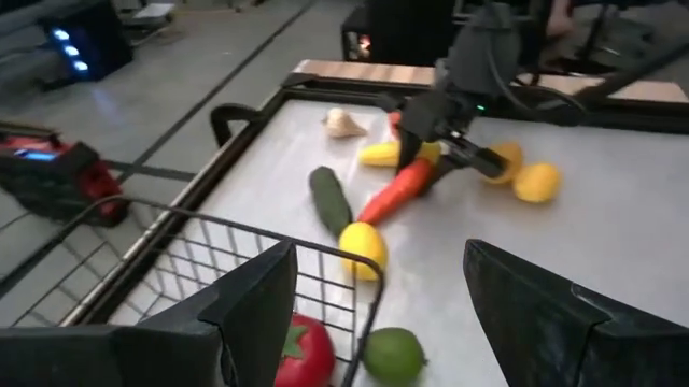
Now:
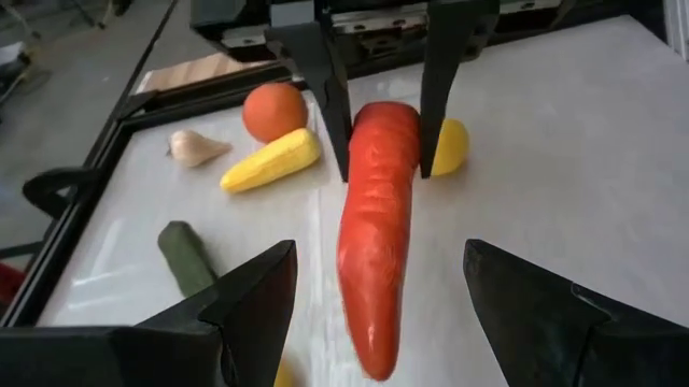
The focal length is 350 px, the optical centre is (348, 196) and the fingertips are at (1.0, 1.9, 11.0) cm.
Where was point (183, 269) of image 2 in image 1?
[325, 200]
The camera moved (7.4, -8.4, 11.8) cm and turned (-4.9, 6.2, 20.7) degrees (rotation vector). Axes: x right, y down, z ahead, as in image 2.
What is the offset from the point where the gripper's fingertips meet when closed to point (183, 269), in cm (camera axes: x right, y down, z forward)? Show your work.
In image 1: (325, 200)
Lens distortion: small
With the camera's turn undone = (325, 200) rotated by (4.9, -6.2, -20.7) degrees = (285, 185)
Shift in x = 285 − 183 = 102 px
Pixels from centre = 285 − 348 = -63 px
Depth = (focal length × move right − pixels from centre × move ahead) ÷ shift = (350 × 7.4 − (-63) × 11.8) ÷ 102 = (2590 − (-743.4)) ÷ 102 = 3333.4 ÷ 102 = 32.7 cm
Right of the camera = (x − centre x) × depth ÷ focal length = (183 − 348) × 32.7 ÷ 350 = -15.4 cm
Down from the camera = (y − centre y) × depth ÷ focal length = (269 − 196) × 32.7 ÷ 350 = 6.8 cm
From the fingertips = (right, down, depth) − fingertips = (-15.4, 6.8, 32.7) − (1.0, 1.9, 11.0) = (-16.4, 4.9, 21.7) cm
Between the fingers? no
